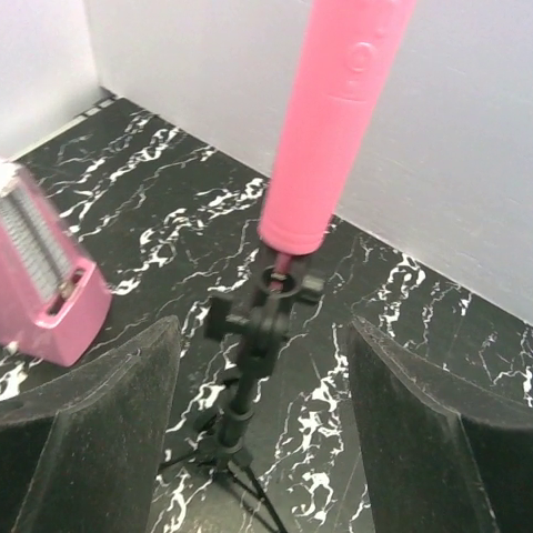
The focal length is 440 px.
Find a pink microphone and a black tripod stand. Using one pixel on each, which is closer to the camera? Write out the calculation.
Pink microphone: at (352, 38), depth ≈ 14.4 cm
Black tripod stand: at (222, 424), depth ≈ 29.0 cm
Comparison: 14.4 < 29.0
Answer: pink microphone
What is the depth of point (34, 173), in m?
0.564
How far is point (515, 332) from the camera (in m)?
0.541
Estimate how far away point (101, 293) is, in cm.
44.8
